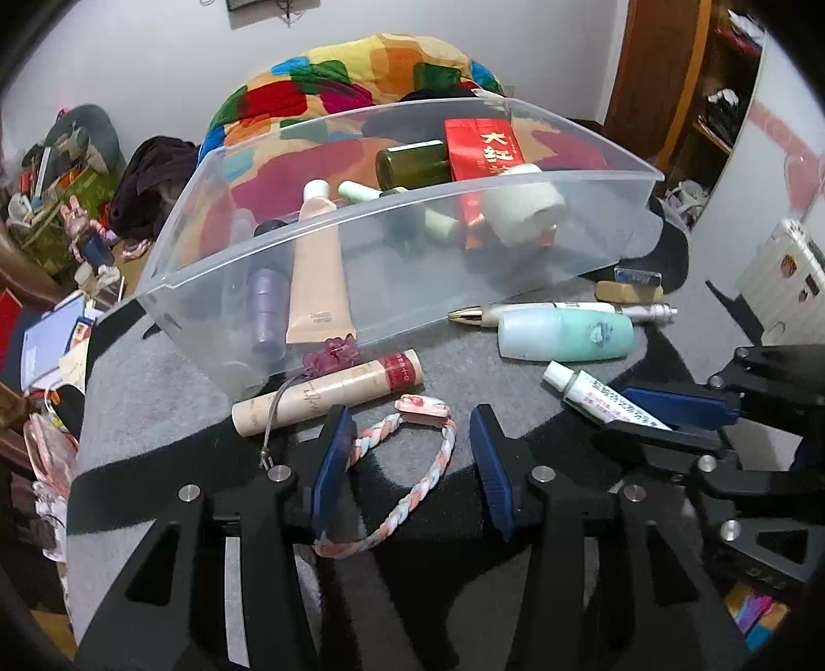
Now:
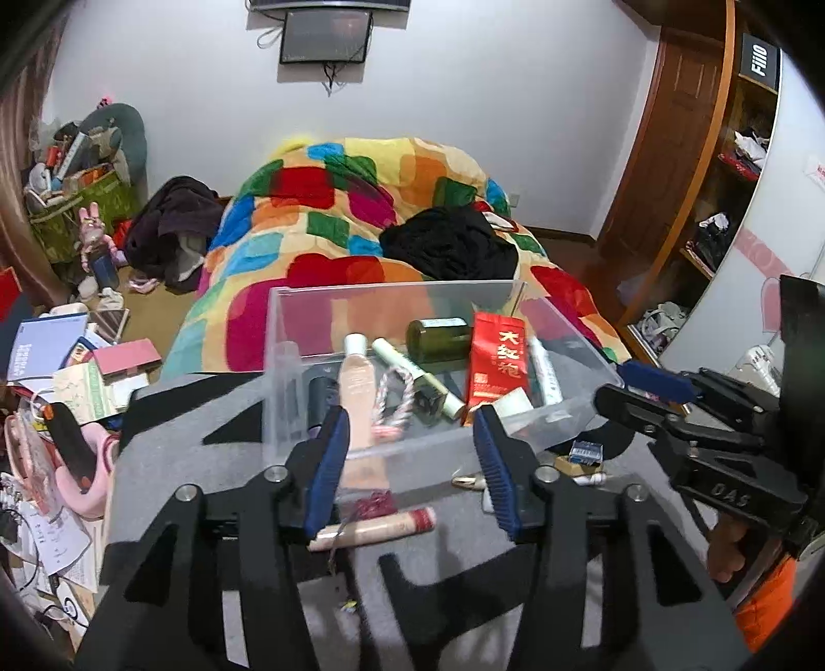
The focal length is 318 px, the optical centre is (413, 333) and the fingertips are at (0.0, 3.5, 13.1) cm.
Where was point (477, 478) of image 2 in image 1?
[485, 309]
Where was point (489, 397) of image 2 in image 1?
[483, 202]
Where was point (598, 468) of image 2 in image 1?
[658, 293]
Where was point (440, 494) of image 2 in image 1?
[436, 337]
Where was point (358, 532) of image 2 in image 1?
[306, 396]
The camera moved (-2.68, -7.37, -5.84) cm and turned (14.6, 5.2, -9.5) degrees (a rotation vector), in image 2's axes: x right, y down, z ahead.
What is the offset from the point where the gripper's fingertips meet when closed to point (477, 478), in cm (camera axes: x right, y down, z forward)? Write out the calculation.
In image 1: (485, 309)
Lens distortion: too large to triangulate
Estimated depth ≈ 20.9 cm
Right of the camera ≈ 4.7 cm
Down from the camera ≈ 10.5 cm
Offset = (right, down, depth) - fingertips = (4.7, 10.5, 20.9) - (0.0, 3.5, 13.1) = (4.7, 7.0, 7.8) cm
Between the fingers? no
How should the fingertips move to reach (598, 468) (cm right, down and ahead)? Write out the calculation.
In image 1: (658, 293)
Lens distortion: too large to triangulate
Estimated depth ≈ 21.4 cm
Right of the camera ≈ 15.5 cm
Down from the camera ≈ 11.3 cm
Offset = (right, down, depth) - fingertips = (15.5, 11.3, 21.4) - (0.0, 3.5, 13.1) = (15.5, 7.8, 8.3) cm
Between the fingers? no
